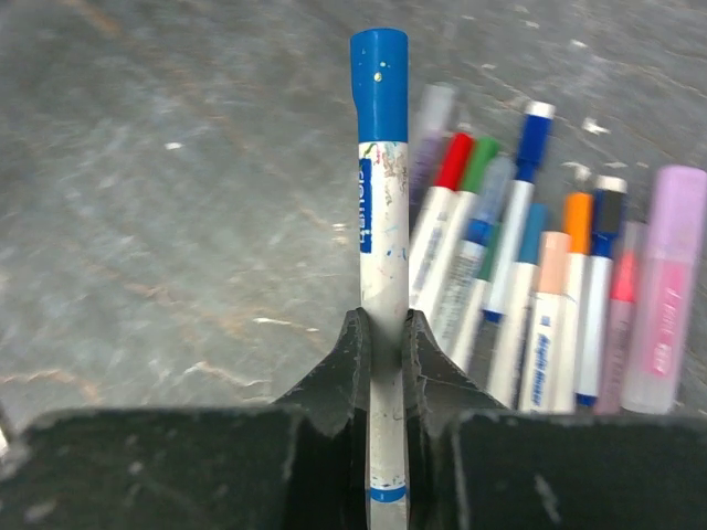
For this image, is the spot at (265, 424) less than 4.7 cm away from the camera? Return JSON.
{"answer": true}

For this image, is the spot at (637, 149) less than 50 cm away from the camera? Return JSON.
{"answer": true}

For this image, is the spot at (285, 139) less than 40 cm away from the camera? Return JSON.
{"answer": true}

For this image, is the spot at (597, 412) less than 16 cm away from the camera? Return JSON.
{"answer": false}

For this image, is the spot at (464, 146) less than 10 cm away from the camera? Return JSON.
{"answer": false}

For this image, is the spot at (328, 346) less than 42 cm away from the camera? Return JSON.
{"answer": true}

